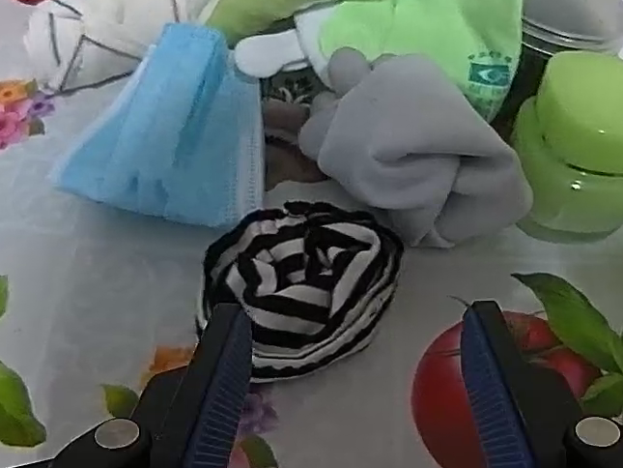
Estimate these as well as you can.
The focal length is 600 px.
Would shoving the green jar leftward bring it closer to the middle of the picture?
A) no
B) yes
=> B
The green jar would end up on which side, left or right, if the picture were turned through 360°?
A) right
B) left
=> A
